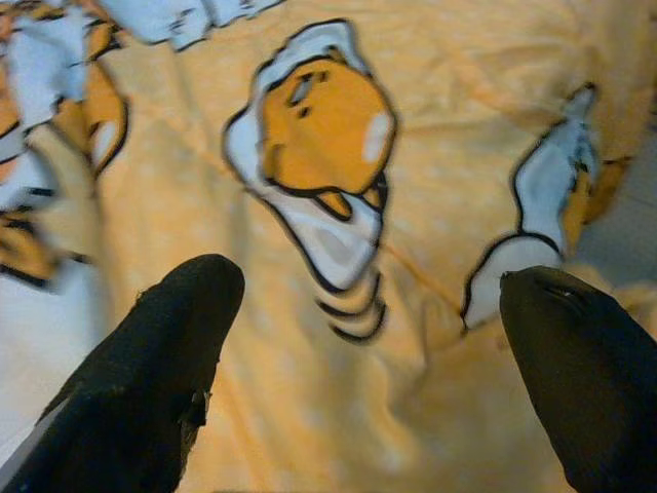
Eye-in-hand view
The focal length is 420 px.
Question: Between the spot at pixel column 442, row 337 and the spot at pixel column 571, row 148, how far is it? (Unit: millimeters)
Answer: 239 mm

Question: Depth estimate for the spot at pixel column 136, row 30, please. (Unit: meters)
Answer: 0.392 m

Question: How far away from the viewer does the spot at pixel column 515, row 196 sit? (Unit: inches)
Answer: 12.2 in

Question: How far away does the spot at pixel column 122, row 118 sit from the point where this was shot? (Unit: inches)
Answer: 12.7 in

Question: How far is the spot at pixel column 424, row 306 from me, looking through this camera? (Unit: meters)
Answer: 0.262 m

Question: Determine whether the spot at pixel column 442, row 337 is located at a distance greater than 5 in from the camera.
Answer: Yes

